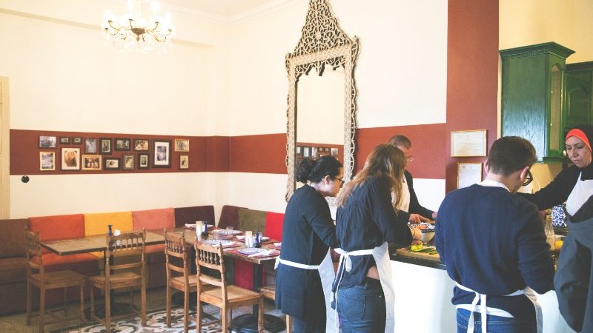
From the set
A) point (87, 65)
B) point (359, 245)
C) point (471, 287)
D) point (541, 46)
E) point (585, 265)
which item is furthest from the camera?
point (87, 65)

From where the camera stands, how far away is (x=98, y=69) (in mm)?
6867

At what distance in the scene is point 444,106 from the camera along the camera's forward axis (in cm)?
505

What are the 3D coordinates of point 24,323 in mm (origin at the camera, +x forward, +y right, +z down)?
(5371, -2945, 1699)

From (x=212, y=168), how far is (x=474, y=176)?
4.51 m

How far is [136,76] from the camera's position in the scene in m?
7.22

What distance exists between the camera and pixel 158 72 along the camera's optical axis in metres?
7.44

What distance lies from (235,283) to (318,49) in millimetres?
3314

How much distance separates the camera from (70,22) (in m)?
6.50

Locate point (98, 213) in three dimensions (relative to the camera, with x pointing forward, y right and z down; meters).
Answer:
(6.88, -2.74, 0.65)

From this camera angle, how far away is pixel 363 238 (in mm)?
2781

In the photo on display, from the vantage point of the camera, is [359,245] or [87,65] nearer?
[359,245]

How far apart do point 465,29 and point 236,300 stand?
3413 millimetres

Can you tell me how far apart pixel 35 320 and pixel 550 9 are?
6.69 m

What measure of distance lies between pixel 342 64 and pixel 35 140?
159 inches

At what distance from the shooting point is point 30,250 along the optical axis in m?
5.20

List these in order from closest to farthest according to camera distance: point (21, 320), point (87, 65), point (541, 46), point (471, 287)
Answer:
point (471, 287) < point (541, 46) < point (21, 320) < point (87, 65)

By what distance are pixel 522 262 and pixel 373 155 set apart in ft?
3.47

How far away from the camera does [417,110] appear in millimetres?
5309

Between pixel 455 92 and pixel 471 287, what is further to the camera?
pixel 455 92

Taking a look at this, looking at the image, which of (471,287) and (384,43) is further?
(384,43)

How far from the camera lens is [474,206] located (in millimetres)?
2223

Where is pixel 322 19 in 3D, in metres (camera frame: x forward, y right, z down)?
(6.34, 0.33, -1.88)
